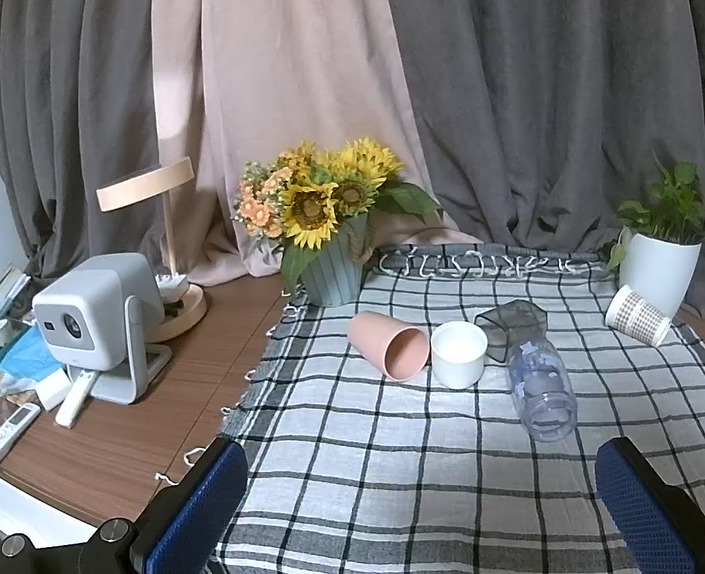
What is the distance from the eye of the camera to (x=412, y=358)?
21.58 inches

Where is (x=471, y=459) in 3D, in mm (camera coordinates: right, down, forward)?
(120, 178, 399)

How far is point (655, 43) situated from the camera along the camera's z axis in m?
0.470

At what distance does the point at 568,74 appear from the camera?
561 millimetres

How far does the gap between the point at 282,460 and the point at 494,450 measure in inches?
8.99

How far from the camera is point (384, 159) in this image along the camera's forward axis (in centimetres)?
65.0

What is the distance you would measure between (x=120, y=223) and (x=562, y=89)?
94.3 centimetres

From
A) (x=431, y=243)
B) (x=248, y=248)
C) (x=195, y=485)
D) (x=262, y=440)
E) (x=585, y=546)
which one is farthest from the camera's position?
(x=248, y=248)

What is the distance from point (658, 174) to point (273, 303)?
731 mm

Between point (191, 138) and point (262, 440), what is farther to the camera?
point (191, 138)

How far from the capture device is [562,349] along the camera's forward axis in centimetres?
54.2

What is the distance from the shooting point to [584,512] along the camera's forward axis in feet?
1.020

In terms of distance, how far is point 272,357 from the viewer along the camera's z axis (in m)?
0.607

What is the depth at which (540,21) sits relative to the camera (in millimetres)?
558

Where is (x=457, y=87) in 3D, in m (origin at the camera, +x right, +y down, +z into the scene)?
(0.161, -0.334, 0.631)

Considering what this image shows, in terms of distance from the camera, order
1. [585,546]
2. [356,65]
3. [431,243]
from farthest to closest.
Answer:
[431,243]
[356,65]
[585,546]

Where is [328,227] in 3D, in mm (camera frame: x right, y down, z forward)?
(-34, -81, 577)

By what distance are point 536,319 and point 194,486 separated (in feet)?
1.807

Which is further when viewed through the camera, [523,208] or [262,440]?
[523,208]

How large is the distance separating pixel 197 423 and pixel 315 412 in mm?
160

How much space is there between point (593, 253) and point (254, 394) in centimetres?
65.6

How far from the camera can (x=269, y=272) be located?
89.2cm

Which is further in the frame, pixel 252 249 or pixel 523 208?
pixel 252 249
